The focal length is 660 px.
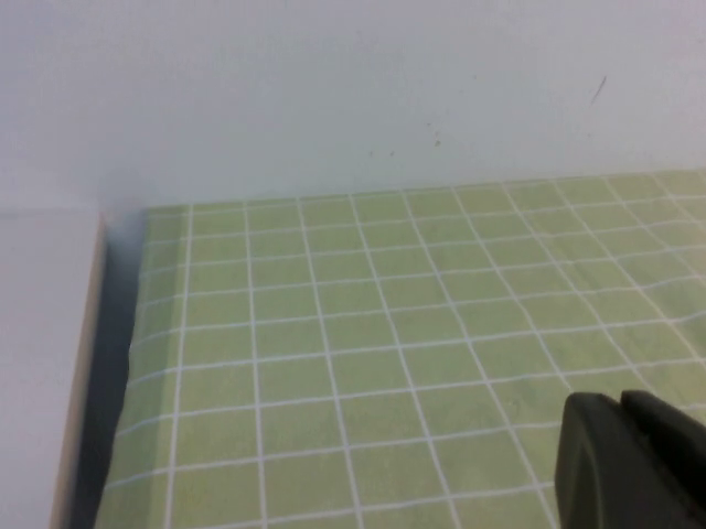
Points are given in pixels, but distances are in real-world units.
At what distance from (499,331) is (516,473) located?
120 millimetres

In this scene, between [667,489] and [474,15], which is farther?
[474,15]

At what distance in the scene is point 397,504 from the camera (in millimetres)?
353

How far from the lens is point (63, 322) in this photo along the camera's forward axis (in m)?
0.478

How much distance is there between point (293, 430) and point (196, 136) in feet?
0.956

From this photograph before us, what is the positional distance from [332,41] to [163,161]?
178 millimetres

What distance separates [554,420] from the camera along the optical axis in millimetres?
399

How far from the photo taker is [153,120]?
556 mm

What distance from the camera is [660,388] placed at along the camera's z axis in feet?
1.378

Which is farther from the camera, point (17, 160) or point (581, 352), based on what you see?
point (17, 160)

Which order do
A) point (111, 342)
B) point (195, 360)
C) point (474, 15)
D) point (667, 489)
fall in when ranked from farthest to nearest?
point (111, 342)
point (474, 15)
point (195, 360)
point (667, 489)

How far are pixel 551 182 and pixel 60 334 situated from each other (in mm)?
449

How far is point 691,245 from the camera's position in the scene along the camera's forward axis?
551 mm

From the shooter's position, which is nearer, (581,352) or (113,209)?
(581,352)

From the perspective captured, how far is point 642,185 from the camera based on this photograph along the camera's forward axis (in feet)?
2.077

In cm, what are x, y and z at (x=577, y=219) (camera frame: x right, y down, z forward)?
(19.9, -4.7, 58.5)

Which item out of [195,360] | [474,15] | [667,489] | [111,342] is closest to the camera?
[667,489]

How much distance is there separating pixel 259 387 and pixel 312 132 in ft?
0.839

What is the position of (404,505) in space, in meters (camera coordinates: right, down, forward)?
(0.029, 0.122, 0.352)

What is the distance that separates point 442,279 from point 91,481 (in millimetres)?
285

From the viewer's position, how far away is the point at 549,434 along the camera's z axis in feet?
1.279

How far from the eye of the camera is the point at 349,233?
0.571 m

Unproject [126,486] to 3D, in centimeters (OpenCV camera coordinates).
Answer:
(-12.0, 11.6, 36.3)
